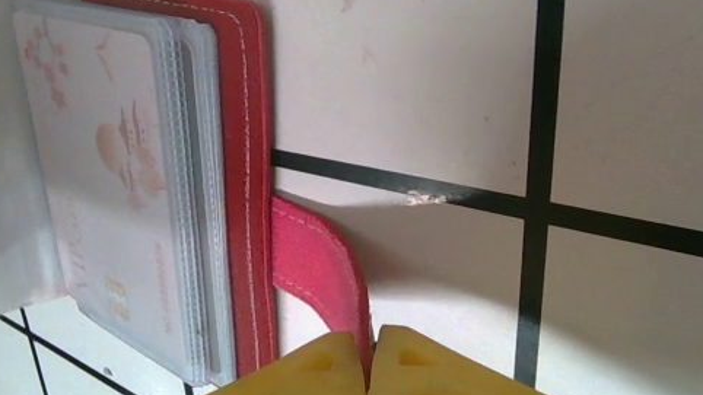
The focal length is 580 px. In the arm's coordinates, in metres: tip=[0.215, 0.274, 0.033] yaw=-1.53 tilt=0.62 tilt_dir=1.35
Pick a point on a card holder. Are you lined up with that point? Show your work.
Card holder: pixel (311, 263)
Spot straight below the gripper: (432, 302)
Gap right in the picture ~ -0.027 m
Gap up in the picture ~ 0.002 m
Picture right, in the arm's axes = (cos(yaw), sin(yaw)) = (cos(-1.53), sin(-1.53)) = (0.041, -0.999)
Picture up, in the arm's axes = (-sin(yaw), cos(yaw)) = (0.999, 0.041)
Move = gap right * picture right + gap up * picture up = -0.027 * (0.041, -0.999) + 0.002 * (0.999, 0.041) = (0.001, 0.027) m
New position = tip + move = (0.215, 0.274) + (0.001, 0.027) = (0.216, 0.301) m
Length of the move = sqrt(0.001**2 + 0.027**2) = 0.027 m
Lined up (within 0.02 m)? 0.027 >= 0.02, so no
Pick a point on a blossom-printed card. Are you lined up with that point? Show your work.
Blossom-printed card: pixel (89, 75)
Spot straight below the gripper: (432, 302)
Gap right in the picture ~ -0.081 m
Gap up in the picture ~ 0.039 m
Picture right, in the arm's axes = (cos(yaw), sin(yaw)) = (cos(-1.53), sin(-1.53)) = (0.041, -0.999)
Picture up, in the arm's axes = (-sin(yaw), cos(yaw)) = (0.999, 0.041)
Move = gap right * picture right + gap up * picture up = -0.081 * (0.041, -0.999) + 0.039 * (0.999, 0.041) = (0.036, 0.083) m
New position = tip + move = (0.215, 0.274) + (0.036, 0.083) = (0.251, 0.357) m
Length of the move = sqrt(0.036**2 + 0.083**2) = 0.090 m
Lined up (within 0.02 m)? 0.090 >= 0.02, so no
